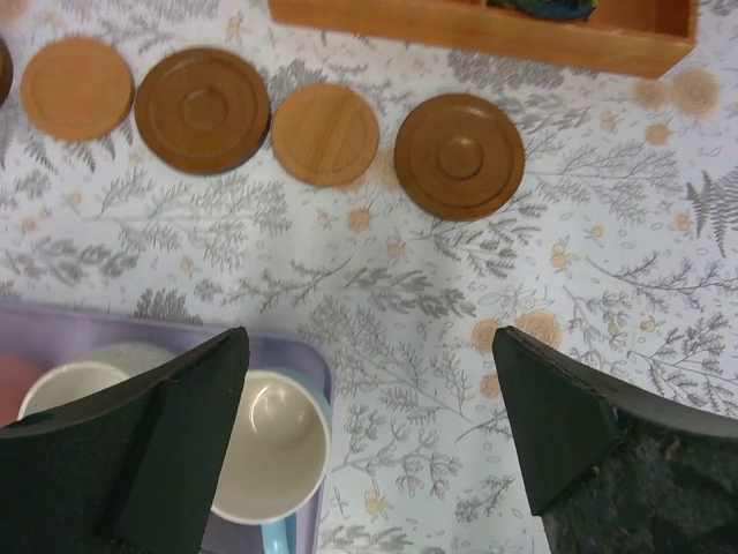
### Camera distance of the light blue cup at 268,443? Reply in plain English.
The depth is 0.344 metres.

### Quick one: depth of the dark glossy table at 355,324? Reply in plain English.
I can't answer that: there isn't a dark glossy table in the photo.

